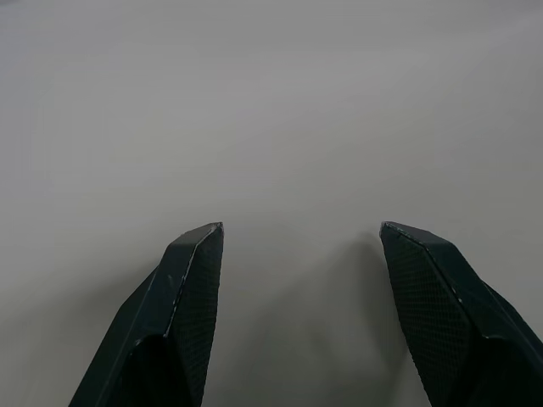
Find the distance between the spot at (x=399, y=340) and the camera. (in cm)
8.5 centimeters

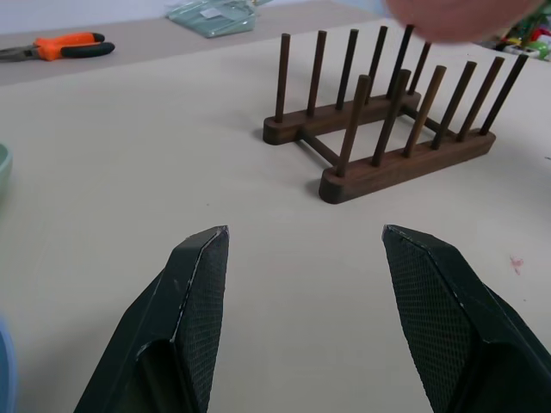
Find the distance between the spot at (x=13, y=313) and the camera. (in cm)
16.4 centimeters

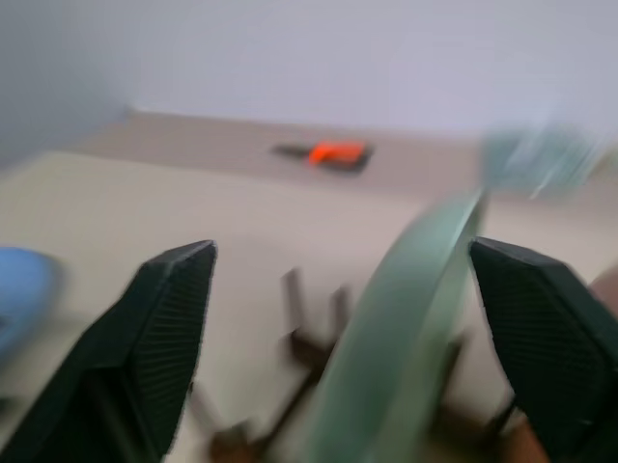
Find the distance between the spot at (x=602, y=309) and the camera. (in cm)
6.4 centimeters

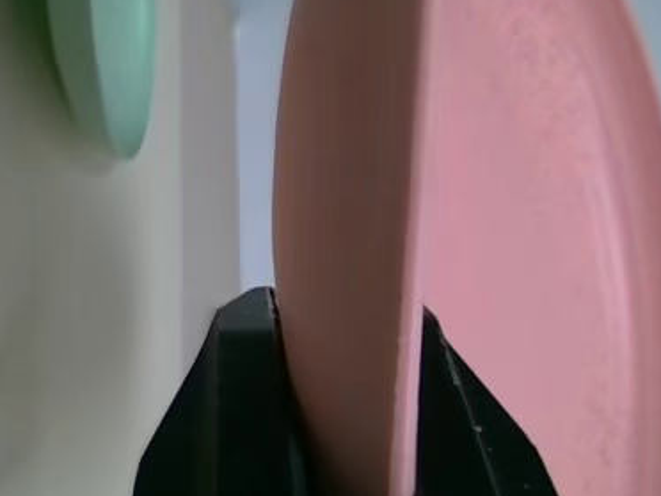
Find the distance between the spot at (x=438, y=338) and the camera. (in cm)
7.5 centimeters

